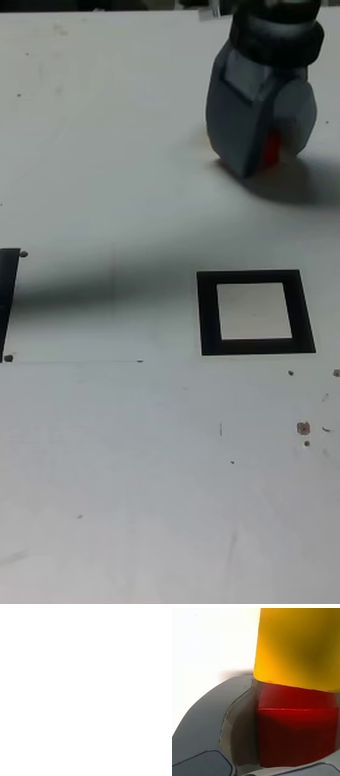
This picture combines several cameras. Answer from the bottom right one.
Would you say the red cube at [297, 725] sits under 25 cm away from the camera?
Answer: yes
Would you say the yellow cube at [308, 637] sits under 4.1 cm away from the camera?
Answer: no
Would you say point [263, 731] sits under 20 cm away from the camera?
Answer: yes
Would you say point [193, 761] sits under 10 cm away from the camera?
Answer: yes
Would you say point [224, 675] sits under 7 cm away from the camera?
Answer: no
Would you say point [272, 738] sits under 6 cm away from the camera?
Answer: no
